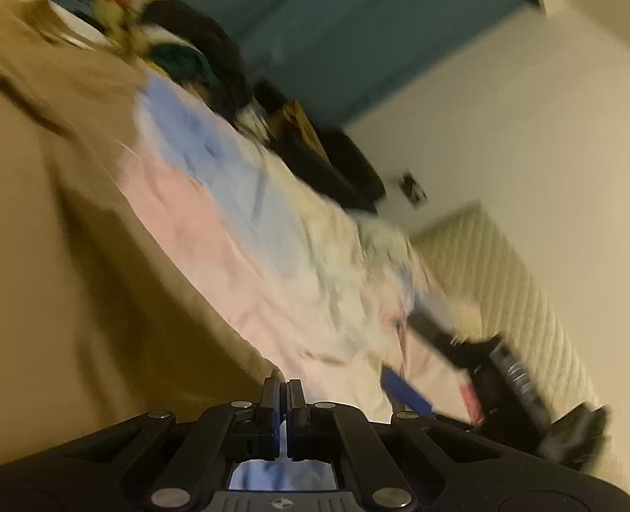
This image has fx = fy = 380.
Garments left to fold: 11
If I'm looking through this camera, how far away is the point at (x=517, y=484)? 0.2 ft
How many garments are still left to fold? There are 11 garments left to fold.
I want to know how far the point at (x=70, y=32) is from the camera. 1.3 ft
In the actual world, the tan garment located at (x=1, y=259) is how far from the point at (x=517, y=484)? 0.9 ft
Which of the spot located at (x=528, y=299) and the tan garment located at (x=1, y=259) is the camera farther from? the spot located at (x=528, y=299)
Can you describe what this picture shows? A tilted view past a black gripper shows tan fabric in front of a pastel pink, blue and cream bedspread, with a pile of dark clothes behind it and another black robotic device at the right.
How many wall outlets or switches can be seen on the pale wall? There is one small dark outlet or switch on the wall.
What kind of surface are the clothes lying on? A bed with pastel bedding
